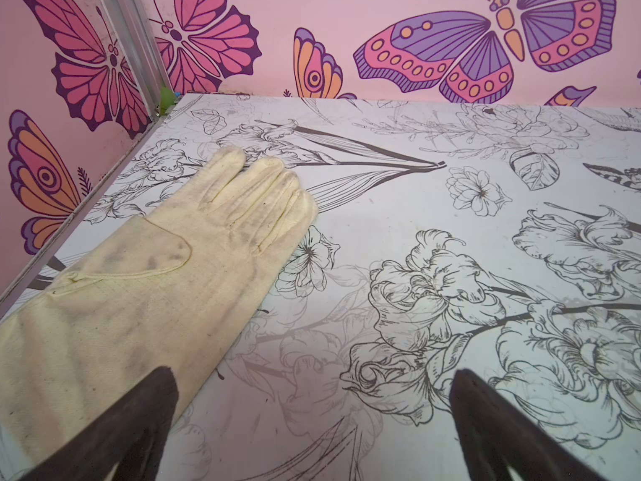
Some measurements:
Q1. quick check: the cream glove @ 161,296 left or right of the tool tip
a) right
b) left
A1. b

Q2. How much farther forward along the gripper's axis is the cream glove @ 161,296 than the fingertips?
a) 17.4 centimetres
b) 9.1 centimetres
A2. b

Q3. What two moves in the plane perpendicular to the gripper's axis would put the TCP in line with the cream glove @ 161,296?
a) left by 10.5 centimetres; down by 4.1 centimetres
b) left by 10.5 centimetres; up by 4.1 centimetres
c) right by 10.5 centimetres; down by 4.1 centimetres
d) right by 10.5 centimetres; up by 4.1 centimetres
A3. a

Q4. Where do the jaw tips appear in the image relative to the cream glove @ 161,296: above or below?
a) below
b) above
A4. a

